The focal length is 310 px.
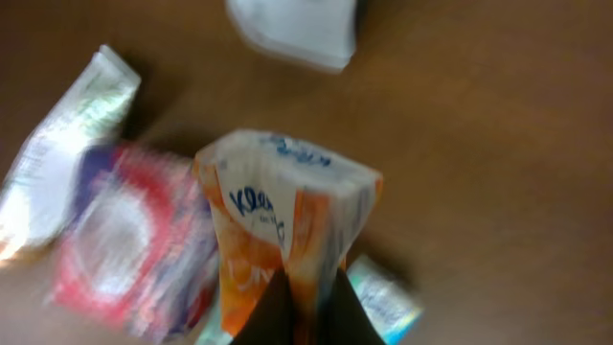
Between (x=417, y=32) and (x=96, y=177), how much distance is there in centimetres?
26.5

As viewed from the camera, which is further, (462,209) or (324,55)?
(324,55)

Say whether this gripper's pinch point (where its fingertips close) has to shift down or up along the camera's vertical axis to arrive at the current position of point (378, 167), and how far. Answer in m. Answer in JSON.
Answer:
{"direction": "up", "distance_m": 0.038}

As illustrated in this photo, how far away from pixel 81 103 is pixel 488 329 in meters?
0.367

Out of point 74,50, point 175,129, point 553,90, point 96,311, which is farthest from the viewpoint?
point 74,50

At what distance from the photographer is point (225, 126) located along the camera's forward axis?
0.271 meters

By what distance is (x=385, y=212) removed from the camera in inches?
9.17

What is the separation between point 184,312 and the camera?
232 mm

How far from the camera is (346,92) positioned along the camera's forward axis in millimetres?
242

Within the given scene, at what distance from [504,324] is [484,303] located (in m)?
0.018

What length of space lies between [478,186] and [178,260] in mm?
216

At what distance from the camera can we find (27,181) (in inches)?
10.88

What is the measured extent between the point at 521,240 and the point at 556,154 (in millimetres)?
61

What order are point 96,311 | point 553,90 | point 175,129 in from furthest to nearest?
point 175,129
point 96,311
point 553,90

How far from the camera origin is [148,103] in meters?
0.294

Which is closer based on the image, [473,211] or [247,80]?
[473,211]

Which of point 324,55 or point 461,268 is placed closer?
point 461,268

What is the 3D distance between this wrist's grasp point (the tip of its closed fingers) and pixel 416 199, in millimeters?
156

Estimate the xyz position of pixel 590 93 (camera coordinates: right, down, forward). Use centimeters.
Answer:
(18.4, -5.0, 19.8)

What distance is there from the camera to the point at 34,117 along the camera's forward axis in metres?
0.337

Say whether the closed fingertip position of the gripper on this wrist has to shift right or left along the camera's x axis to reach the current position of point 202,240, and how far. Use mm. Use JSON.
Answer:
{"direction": "left", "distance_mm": 74}

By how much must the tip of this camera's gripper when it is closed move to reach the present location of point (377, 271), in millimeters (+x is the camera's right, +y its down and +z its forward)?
(56, 41, 139)

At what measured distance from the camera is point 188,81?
28.3 centimetres

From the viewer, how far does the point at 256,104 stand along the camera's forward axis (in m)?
0.263

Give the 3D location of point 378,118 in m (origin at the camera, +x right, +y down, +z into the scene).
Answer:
(0.057, -0.040, 0.235)

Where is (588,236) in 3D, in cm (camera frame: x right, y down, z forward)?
(18.3, 4.2, 19.8)

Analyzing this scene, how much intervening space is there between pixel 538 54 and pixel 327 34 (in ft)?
0.472
